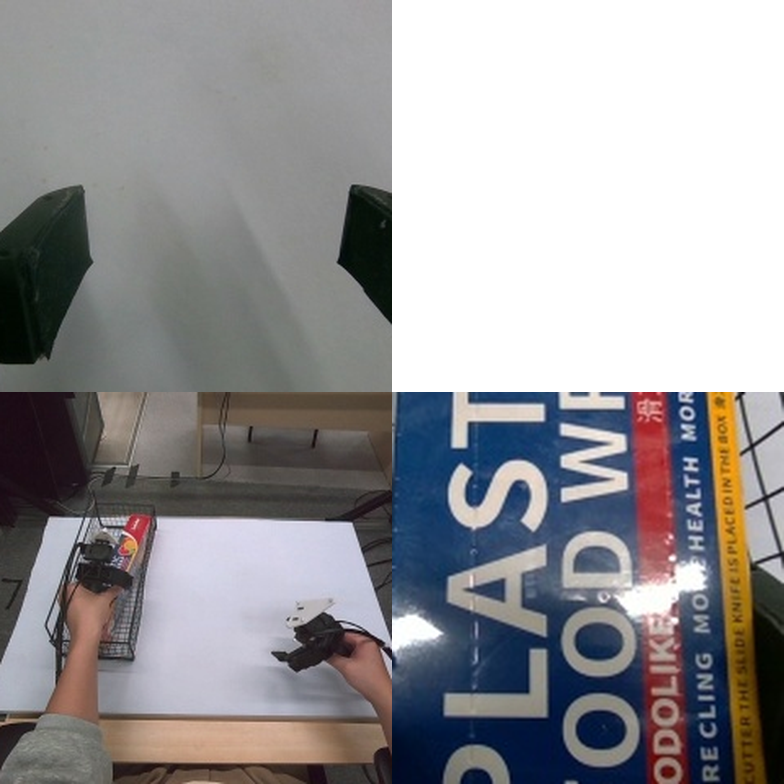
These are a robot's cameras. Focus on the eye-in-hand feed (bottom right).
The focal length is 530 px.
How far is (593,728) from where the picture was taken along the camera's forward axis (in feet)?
0.25

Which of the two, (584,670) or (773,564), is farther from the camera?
(773,564)

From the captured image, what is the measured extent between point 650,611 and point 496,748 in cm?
3.0

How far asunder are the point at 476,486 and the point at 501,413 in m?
0.01

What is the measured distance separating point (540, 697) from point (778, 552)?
0.11 meters

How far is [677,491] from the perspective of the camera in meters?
0.09

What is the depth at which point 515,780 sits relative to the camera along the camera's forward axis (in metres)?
0.07

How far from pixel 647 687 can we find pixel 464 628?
2.7 cm

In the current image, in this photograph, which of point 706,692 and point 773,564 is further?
point 773,564

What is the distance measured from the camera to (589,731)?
75mm

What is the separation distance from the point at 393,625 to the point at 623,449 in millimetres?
44

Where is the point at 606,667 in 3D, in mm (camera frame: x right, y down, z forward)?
(2, 11, 78)

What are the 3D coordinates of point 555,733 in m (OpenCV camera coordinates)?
(-0.005, 0.020, 0.075)

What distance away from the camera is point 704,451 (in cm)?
8.7

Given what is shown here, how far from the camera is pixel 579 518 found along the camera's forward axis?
0.08 meters

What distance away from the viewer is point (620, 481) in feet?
0.27

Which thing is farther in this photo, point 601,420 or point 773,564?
point 773,564

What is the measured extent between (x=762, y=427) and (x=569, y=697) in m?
0.12

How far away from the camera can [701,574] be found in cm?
8.3

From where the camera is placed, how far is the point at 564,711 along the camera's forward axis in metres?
0.07

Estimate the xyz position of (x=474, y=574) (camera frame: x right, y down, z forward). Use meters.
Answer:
(-0.017, -0.002, 0.077)
